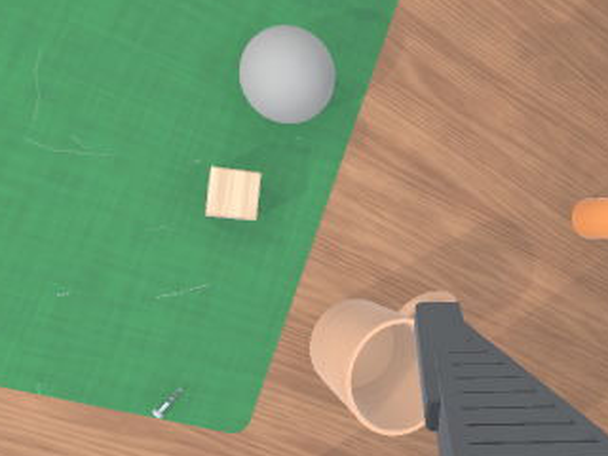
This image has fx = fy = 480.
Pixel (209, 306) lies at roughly 0.365 m from the camera.
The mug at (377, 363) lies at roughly 0.391 m from the camera.
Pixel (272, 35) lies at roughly 0.317 m from the camera.
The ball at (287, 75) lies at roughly 0.312 m from the camera.
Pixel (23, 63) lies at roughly 0.340 m from the camera.
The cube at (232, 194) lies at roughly 0.336 m from the camera.
